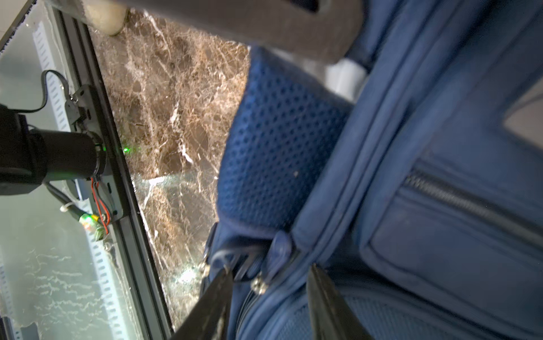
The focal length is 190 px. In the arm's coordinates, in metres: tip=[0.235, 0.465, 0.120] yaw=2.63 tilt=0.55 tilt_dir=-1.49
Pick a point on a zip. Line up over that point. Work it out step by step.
Zip: pixel (432, 187)
Where the gripper would land: (272, 274)
Error right in the image ≈ 0.066 m
Error up in the image ≈ 0.045 m
Image right, in the arm's axes = (cos(yaw), sin(yaw)) = (cos(2.63), sin(2.63)) = (-0.872, 0.490)
Image up, in the arm's axes = (-sin(yaw), cos(yaw)) = (-0.490, -0.872)
Move = error right × image right + error up × image up = 0.066 × (-0.872, 0.490) + 0.045 × (-0.490, -0.872) = (-0.080, -0.007) m
Target = tip + move = (0.235, 0.465) + (-0.080, -0.007) = (0.155, 0.458) m
Length of the move = √((-0.080)² + (-0.007)²) = 0.080 m
Already lined up (within 0.02 m)? 0.080 ≥ 0.02, so no
